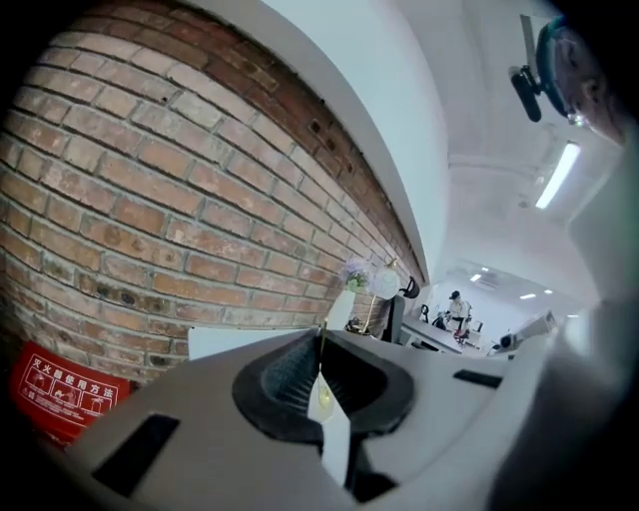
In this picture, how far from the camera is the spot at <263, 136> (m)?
Maybe 0.294 meters.
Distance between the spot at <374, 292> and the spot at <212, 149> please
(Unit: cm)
Approximately 68.8 centimeters.
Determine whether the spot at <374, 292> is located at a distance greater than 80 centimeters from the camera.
no
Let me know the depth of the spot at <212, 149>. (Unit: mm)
That's 236 millimeters.
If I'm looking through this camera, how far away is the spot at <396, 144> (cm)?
The spot at <396, 144> sits about 42.8 centimeters away.
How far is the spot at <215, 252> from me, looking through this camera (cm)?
About 30.0 centimeters from the camera.
